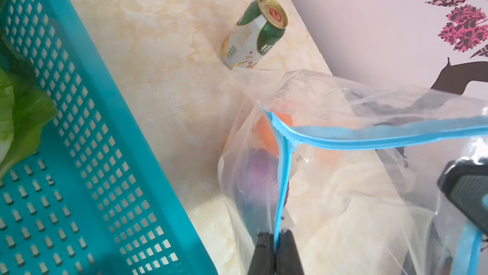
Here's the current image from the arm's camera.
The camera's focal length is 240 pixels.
Physically, the can @ (256, 33) is about 4.7 in in length.
The picture puts the can @ (256, 33) at a depth of 13.6 in.
The can @ (256, 33) has a width of 2.5 in.
